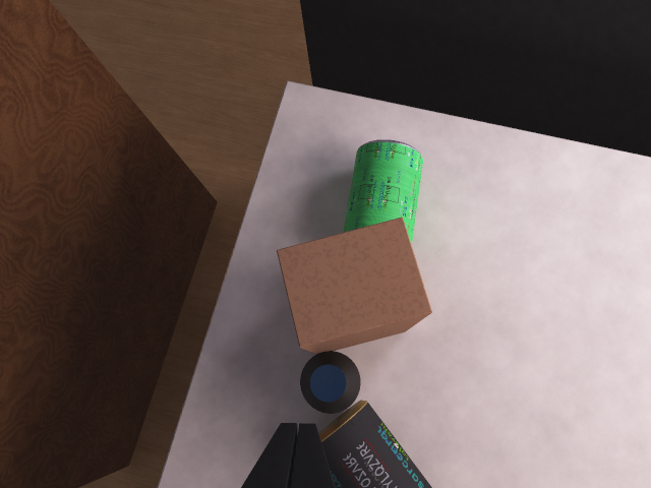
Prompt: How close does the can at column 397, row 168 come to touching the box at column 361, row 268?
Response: 0.013 m

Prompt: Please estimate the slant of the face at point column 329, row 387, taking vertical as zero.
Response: 90 degrees

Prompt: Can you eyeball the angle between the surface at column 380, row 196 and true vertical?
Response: 86 degrees

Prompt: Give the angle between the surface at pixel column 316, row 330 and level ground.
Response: 0 degrees

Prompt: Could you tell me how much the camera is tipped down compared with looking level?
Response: 76 degrees

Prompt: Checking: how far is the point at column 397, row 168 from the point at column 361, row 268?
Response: 0.187 m

